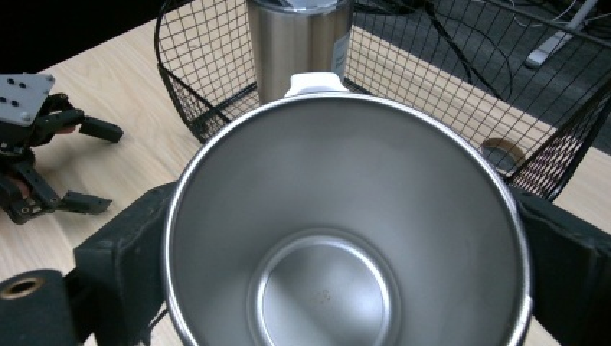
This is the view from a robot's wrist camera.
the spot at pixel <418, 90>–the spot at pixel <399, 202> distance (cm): 37.6
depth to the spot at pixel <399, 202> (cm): 9.7
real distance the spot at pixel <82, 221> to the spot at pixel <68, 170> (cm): 7.5
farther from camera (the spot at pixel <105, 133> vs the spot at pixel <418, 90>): spot at pixel <418, 90>
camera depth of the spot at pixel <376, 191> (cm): 10.0
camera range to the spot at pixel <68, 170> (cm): 35.8
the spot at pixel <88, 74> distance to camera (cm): 45.1
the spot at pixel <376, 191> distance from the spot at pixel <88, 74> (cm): 50.9
